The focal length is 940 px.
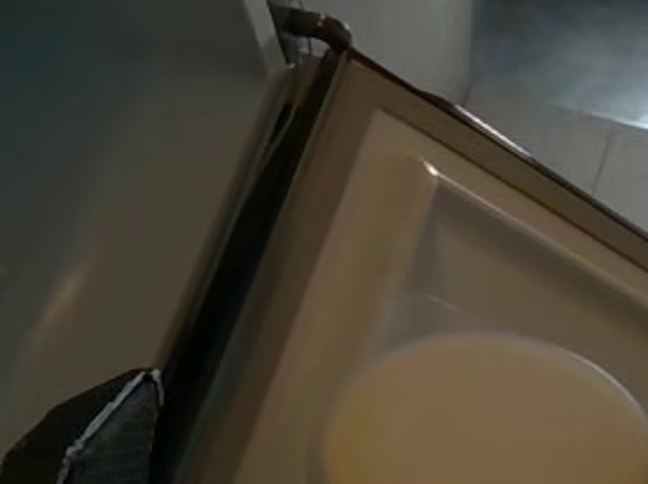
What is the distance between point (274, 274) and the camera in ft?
1.855

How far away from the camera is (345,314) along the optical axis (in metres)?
0.564

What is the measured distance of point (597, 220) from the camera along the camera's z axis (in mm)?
667

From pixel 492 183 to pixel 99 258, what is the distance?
0.851 ft

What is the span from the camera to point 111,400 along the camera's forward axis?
9.6 centimetres

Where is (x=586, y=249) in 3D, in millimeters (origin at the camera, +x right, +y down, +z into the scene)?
(187, 5, 662)

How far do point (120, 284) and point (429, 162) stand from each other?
0.685 feet

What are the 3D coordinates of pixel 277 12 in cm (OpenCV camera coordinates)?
(-2.8, -13.9, 58.1)

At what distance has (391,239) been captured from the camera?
0.583 metres

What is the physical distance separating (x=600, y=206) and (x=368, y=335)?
222 mm

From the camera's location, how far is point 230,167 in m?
0.594

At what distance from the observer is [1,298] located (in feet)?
1.920

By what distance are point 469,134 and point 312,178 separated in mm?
116

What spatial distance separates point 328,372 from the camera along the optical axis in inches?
21.66

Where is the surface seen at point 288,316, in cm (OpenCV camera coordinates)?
(-2.0, 4.5, 55.9)

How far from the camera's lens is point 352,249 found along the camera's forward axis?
22.64 inches
